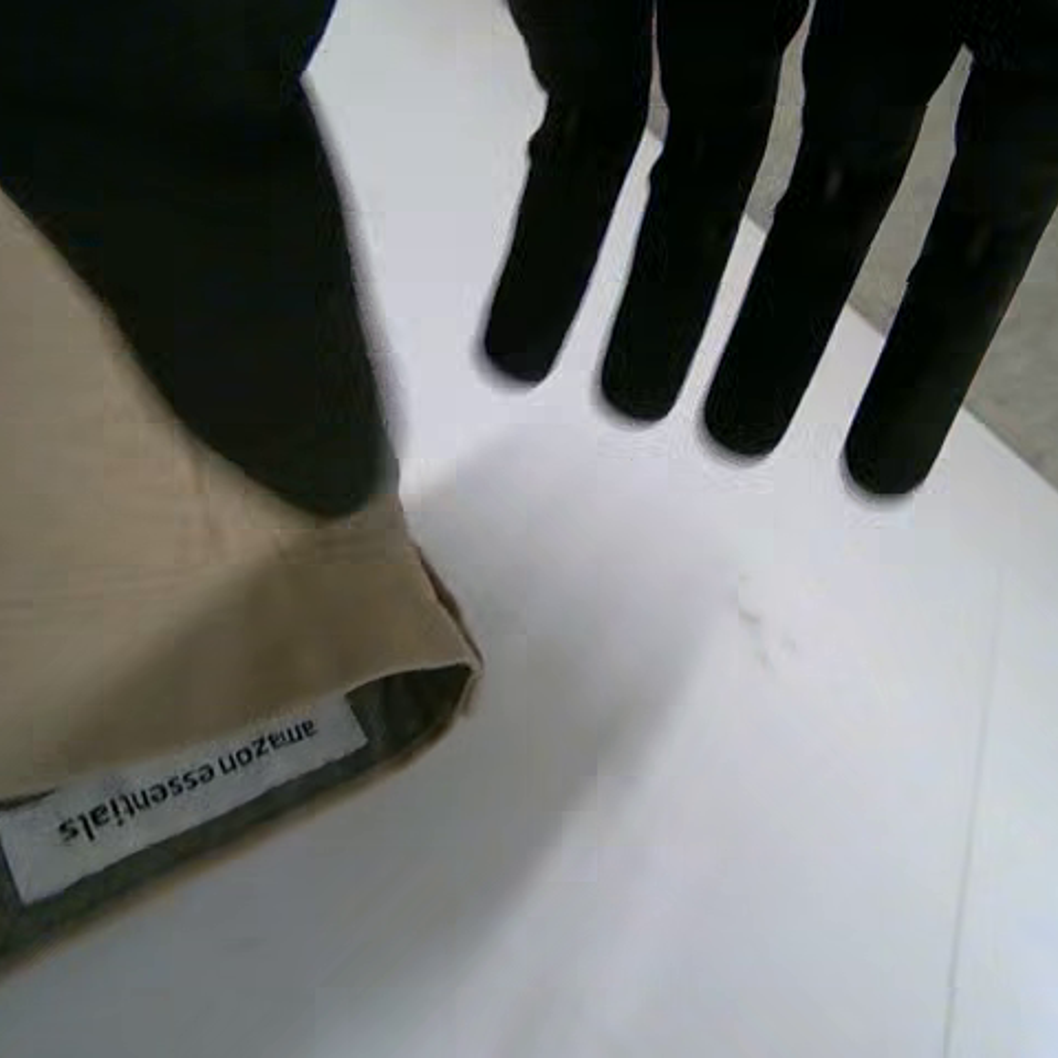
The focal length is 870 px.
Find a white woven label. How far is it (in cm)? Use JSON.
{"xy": [91, 825], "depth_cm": 15.9}
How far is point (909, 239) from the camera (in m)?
0.593
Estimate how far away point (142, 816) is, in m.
0.165
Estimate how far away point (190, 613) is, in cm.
18.5
